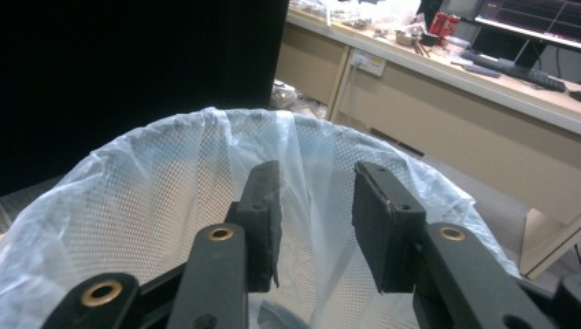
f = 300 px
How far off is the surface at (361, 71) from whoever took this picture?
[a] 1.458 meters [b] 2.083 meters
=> [a]
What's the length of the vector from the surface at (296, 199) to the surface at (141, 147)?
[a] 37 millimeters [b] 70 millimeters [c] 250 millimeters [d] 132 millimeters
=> [d]
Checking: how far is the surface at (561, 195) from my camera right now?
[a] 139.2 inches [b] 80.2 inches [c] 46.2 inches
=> [c]
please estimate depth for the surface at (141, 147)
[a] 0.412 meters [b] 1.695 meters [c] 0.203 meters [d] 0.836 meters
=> [c]
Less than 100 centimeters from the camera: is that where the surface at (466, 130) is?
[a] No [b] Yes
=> [a]
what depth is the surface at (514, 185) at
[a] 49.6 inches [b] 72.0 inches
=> [a]
